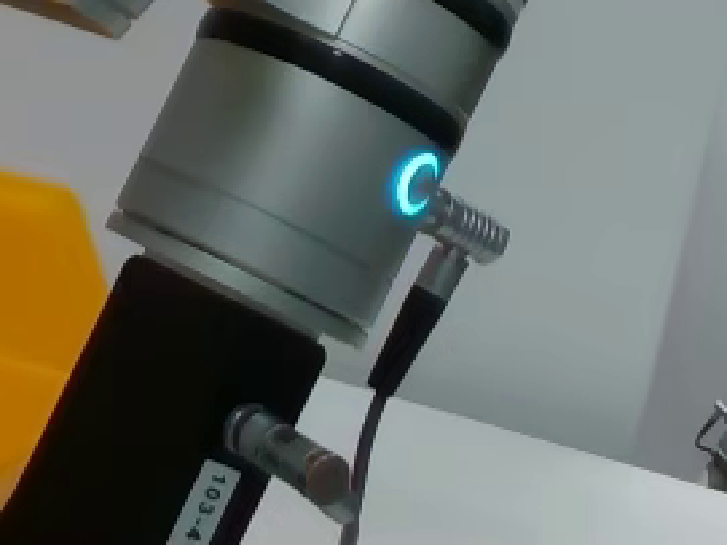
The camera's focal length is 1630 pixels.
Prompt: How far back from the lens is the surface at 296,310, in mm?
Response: 316 mm.

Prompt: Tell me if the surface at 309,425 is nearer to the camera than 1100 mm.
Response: Yes.

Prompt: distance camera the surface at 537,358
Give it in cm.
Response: 87.3 cm.

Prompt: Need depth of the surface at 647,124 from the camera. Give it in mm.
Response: 841 mm.

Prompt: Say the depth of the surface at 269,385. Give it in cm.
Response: 32.0 cm.

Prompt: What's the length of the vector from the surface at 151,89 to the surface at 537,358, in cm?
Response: 25.1 cm.

